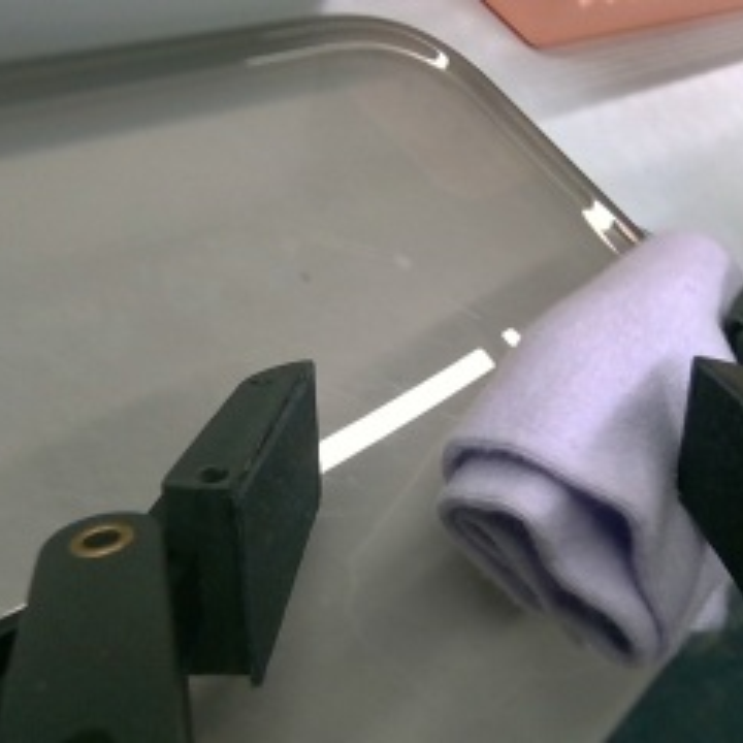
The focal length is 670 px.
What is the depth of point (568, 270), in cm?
17.5
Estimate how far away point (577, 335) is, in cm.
9.9
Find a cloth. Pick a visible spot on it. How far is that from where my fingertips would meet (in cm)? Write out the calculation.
Where the fingertips would meet: pixel (488, 416), depth ≈ 11.4 cm
Cloth: pixel (595, 434), depth ≈ 9.1 cm
Forward = object depth - fingertip depth = 9.1 - 11.4 = -2.3 cm
Right of the fingertips ≈ 1.3 cm
Down from the fingertips ≈ 0.1 cm
Distance = √(forward² + right² + down²) = √((-2.3)² + 1.3² + 0.1²) = 2.6 cm
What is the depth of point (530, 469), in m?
0.089
